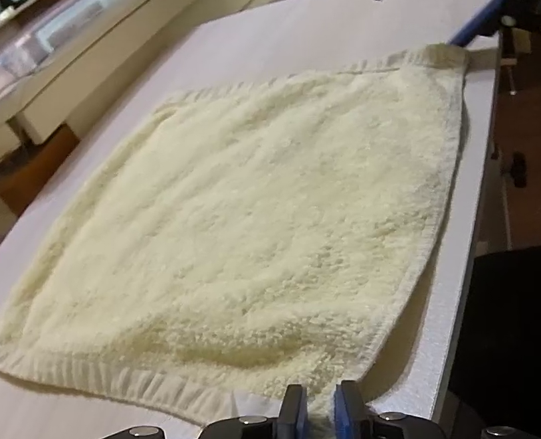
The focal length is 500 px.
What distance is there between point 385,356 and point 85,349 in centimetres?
15.0

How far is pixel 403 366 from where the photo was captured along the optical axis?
0.163 m

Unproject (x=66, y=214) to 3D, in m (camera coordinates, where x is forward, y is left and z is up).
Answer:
(0.361, 0.158, 0.007)

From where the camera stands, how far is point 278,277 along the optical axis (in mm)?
215

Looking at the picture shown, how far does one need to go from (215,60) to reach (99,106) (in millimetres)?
148

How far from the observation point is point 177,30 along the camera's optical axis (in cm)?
62.5

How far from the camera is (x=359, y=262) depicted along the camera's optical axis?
20.6 centimetres

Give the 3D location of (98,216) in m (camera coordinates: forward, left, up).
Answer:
(0.333, 0.120, 0.004)

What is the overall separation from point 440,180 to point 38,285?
0.261 m

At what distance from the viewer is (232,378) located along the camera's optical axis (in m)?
0.188

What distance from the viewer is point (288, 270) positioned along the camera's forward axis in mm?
216

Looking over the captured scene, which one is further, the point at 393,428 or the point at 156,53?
the point at 156,53

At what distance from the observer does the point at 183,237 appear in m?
0.265

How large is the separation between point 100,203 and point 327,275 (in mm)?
208

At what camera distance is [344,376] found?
166 millimetres

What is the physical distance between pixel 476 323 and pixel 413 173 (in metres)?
0.173

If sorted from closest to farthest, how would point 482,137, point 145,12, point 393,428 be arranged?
point 393,428 → point 482,137 → point 145,12

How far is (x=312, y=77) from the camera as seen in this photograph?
1.149ft

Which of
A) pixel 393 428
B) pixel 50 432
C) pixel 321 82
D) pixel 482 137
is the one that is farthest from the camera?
pixel 321 82

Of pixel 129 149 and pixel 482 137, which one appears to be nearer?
pixel 482 137

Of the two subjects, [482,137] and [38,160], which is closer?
[482,137]

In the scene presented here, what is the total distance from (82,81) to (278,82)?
0.245 m

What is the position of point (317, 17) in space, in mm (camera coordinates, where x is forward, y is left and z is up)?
(449, -41, 195)
